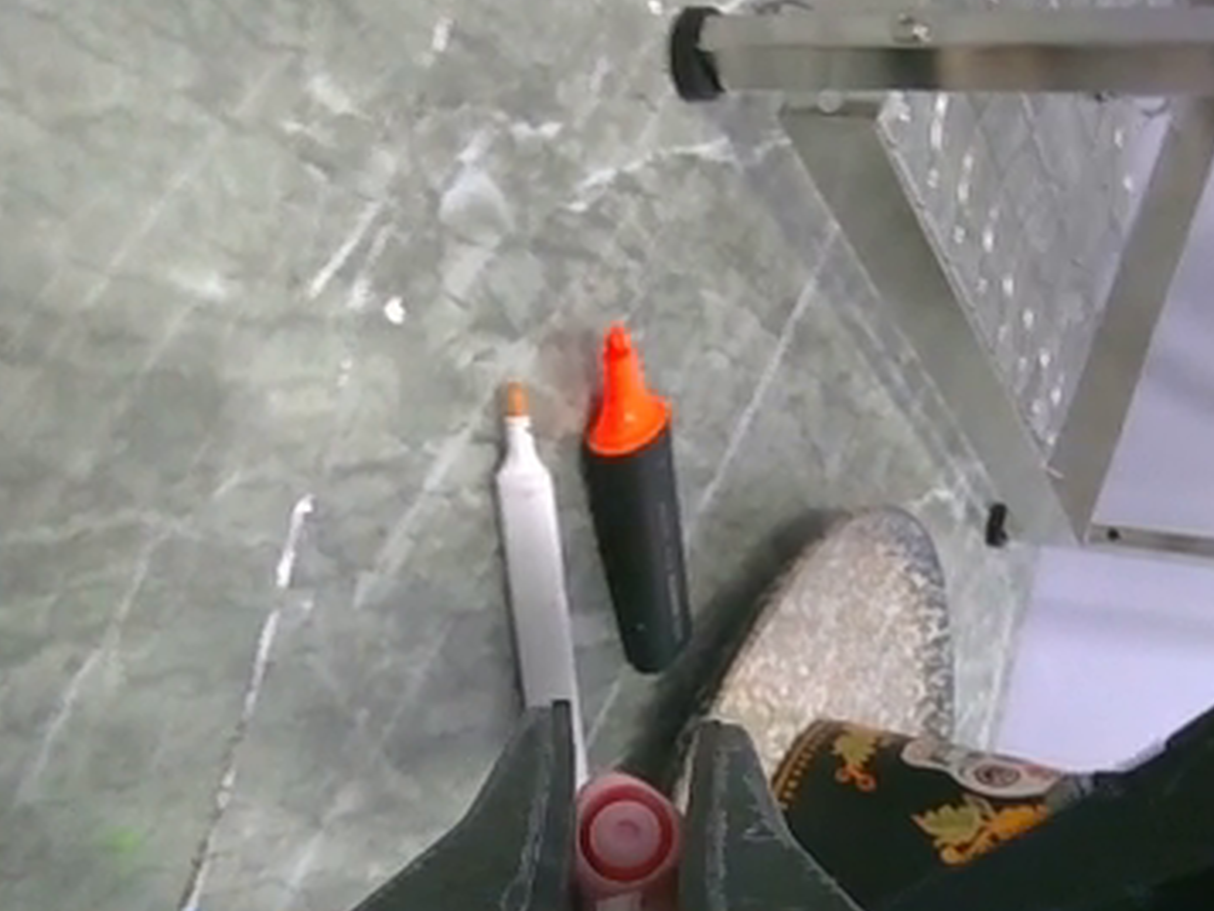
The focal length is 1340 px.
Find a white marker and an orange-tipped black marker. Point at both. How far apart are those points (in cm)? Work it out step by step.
White marker: at (520, 486), depth ~ 30.5 cm
Orange-tipped black marker: at (632, 441), depth ~ 33.2 cm
Gap in the image plane ~ 2.7 cm
Depth gap = 33.2 - 30.5 = 2.7 cm
Straight-line distance = sqrt(gap in the image plane**2 + depth gap**2) = sqrt(2.7**2 + 2.7**2) = 3.8 cm
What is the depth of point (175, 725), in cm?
23.7
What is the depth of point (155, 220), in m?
0.21
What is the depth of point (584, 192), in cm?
31.9
